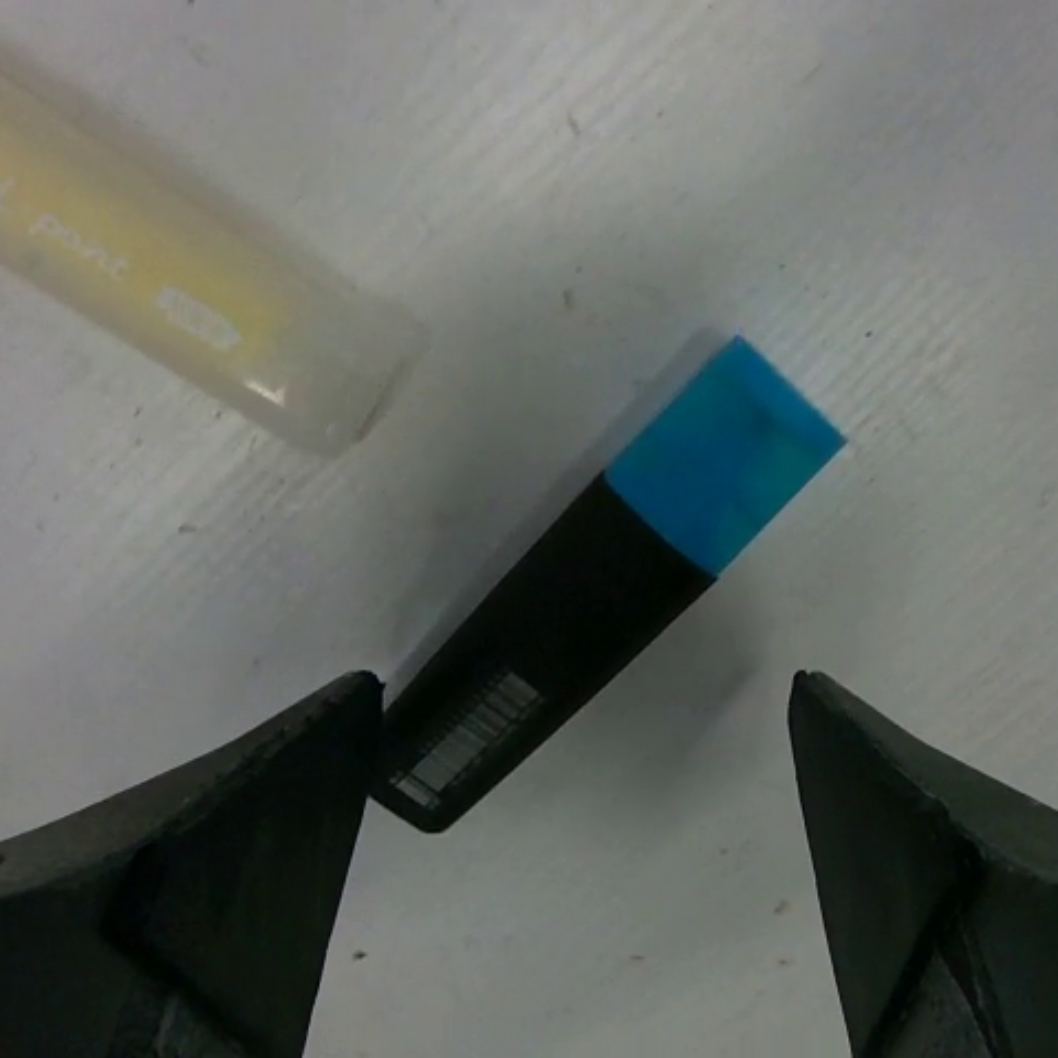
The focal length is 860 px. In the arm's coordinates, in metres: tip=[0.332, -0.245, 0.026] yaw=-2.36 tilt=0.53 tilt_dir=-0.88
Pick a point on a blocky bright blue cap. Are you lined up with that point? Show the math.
Blocky bright blue cap: at (721, 452)
Spot straight below the gripper: (594, 673)
Error right in the picture ≈ 0.021 m
Error up in the picture ≈ 0.040 m
Picture right, in the arm's axes = (cos(yaw), sin(yaw)) = (cos(-2.36), sin(-2.36)) = (-0.710, -0.704)
Picture up, in the arm's axes = (-sin(yaw), cos(yaw)) = (0.704, -0.710)
Move = error right * picture right + error up * picture up = 0.021 * (-0.710, -0.704) + 0.040 * (0.704, -0.710) = (0.013, -0.043) m
Goal = tip + move = (0.332, -0.245) + (0.013, -0.043) = (0.345, -0.288) m
Length of the move = sqrt(0.013^2 + (-0.043)^2) = 0.045 m
Lined up (within 0.02 m)? 0.045 >= 0.02, so no
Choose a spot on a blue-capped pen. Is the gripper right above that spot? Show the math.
Blue-capped pen: at (552, 651)
Spot straight below the gripper: (594, 673)
Error right in the picture ≈ -0.008 m
Error up in the picture ≈ 0.005 m
Picture right, in the arm's axes = (cos(yaw), sin(yaw)) = (cos(-2.36), sin(-2.36)) = (-0.710, -0.704)
Picture up, in the arm's axes = (-sin(yaw), cos(yaw)) = (0.704, -0.710)
Move = error right * picture right + error up * picture up = -0.008 * (-0.710, -0.704) + 0.005 * (0.704, -0.710) = (0.009, 0.002) m
Goal = tip + move = (0.332, -0.245) + (0.009, 0.002) = (0.341, -0.243) m
Length of the move = sqrt(0.009^2 + 0.002^2) = 0.009 m
Lined up (within 0.02 m)? 0.009 < 0.02, so yes
